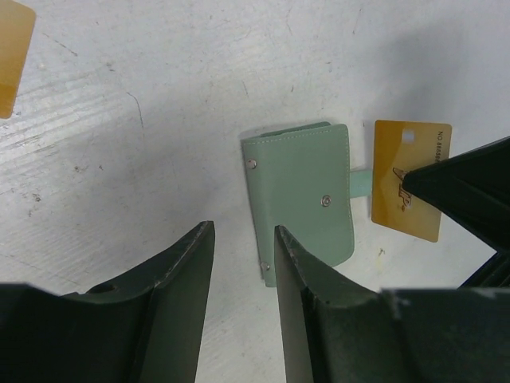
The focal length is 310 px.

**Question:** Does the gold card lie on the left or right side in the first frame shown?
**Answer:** Right

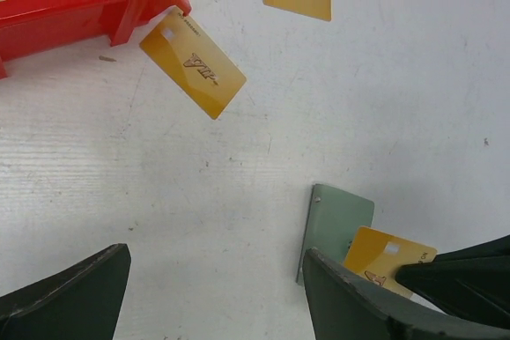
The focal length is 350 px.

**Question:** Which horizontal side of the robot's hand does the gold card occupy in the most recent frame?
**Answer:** Left

